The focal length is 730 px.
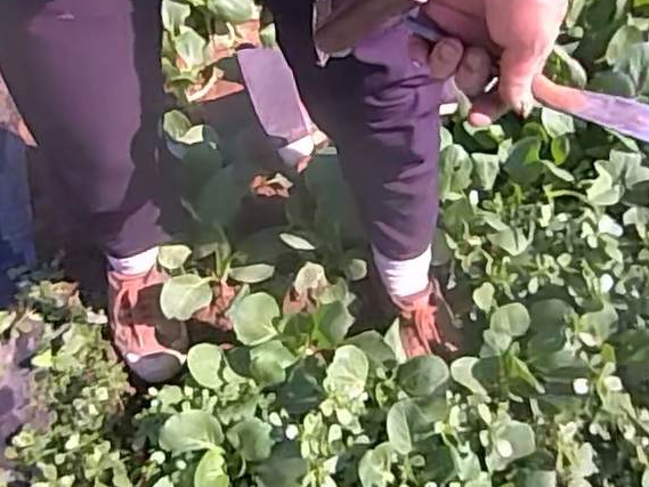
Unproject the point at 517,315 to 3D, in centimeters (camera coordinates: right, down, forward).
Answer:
(23.5, 8.8, 89.8)

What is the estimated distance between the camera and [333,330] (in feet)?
2.870

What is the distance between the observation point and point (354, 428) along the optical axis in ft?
2.752

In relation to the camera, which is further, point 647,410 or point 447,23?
point 647,410

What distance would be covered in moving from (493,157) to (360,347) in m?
0.319

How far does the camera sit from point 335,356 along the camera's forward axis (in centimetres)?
86.7

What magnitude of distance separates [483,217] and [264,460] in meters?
0.421

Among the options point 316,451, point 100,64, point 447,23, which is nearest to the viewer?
point 447,23

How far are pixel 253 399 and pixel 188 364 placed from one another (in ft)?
0.330

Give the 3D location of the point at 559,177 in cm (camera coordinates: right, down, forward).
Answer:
(31.2, -8.8, 97.8)

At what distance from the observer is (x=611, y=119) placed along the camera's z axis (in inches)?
17.57

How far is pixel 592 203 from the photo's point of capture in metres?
0.957

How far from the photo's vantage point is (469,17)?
425 millimetres

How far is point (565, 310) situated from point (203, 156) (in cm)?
50.9

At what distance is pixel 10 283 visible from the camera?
107.2 centimetres

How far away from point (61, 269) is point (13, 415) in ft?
0.701

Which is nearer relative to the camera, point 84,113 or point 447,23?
point 447,23

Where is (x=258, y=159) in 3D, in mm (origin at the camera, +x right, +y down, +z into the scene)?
(-101, -128, 1108)

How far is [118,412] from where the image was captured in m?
0.927

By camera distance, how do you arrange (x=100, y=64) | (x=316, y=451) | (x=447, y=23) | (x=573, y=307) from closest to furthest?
(x=447, y=23)
(x=100, y=64)
(x=316, y=451)
(x=573, y=307)

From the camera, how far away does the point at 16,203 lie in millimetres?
1124

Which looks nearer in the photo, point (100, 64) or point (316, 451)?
point (100, 64)

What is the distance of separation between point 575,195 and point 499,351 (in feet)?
0.787
